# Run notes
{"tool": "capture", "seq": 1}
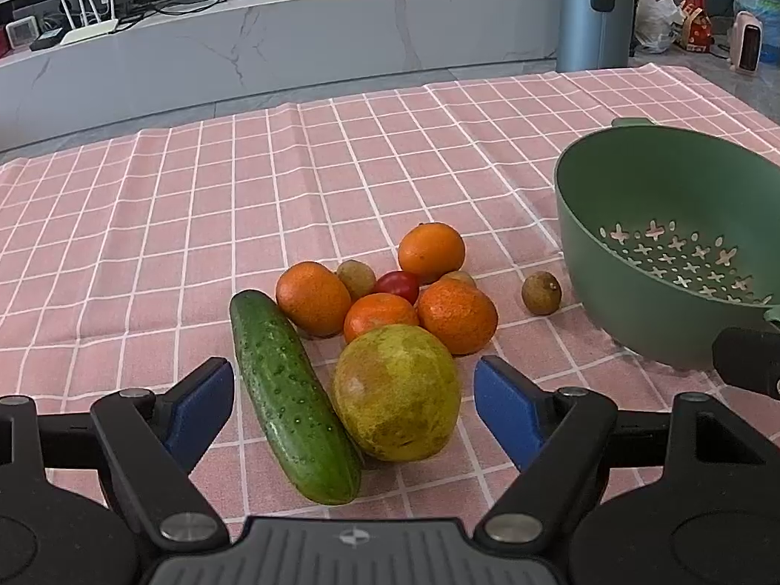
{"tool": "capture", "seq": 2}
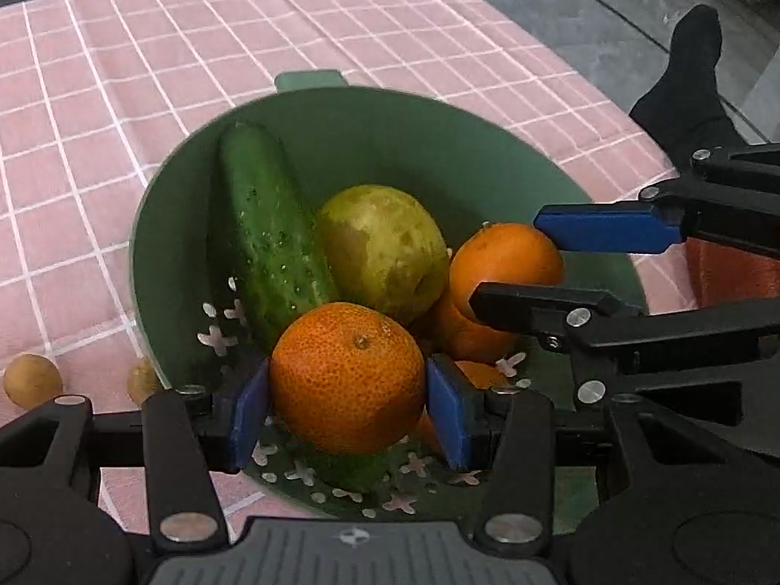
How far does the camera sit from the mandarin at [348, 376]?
about 0.137 m
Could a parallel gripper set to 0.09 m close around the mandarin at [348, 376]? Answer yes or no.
yes
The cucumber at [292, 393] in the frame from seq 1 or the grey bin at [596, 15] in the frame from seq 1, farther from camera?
the grey bin
